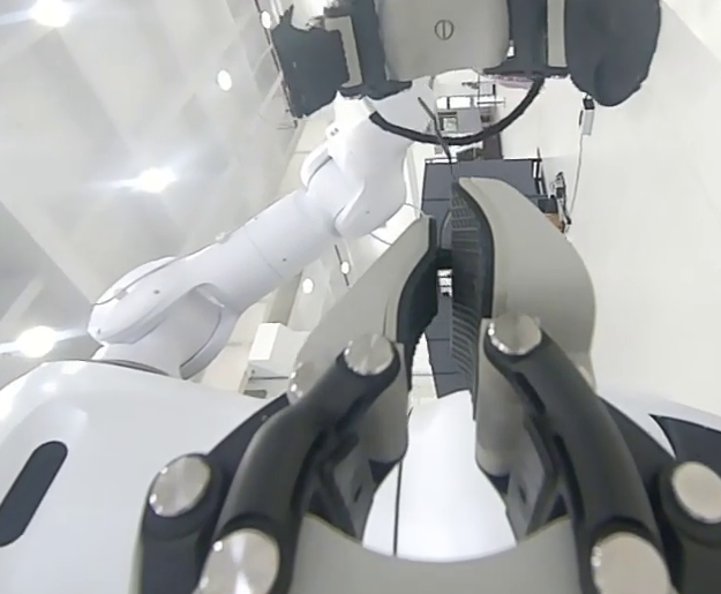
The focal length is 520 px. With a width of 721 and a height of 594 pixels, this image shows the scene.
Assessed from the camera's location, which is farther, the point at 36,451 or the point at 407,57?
the point at 36,451

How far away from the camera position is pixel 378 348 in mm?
90

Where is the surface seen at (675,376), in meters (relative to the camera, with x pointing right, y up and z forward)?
(1.370, -0.342, 2.113)

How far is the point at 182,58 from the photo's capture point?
5924 mm

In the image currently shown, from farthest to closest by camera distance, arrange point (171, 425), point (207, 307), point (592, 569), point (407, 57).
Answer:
point (207, 307), point (171, 425), point (407, 57), point (592, 569)

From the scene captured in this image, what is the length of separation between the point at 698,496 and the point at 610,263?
10.930ft

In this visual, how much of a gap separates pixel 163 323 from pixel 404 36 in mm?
494

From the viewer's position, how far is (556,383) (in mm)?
80

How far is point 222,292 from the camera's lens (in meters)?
0.637

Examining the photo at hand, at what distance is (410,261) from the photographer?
0.371 ft

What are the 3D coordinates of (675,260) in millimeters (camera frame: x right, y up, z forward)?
(1344, 153, 1998)

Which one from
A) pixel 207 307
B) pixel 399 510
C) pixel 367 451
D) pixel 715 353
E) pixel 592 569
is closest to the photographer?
pixel 592 569

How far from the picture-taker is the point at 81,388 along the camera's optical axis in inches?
19.82

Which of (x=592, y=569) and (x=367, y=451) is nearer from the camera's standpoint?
(x=592, y=569)

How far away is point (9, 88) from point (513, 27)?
5481 mm

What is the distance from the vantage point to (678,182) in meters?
1.898

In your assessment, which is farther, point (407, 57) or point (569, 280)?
point (407, 57)

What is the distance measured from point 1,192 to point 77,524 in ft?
16.653

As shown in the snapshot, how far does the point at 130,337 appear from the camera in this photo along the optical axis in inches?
23.74

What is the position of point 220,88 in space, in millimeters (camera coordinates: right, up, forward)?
(-1732, 2690, 6515)

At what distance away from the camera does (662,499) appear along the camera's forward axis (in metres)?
0.068

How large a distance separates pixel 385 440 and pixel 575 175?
4236mm
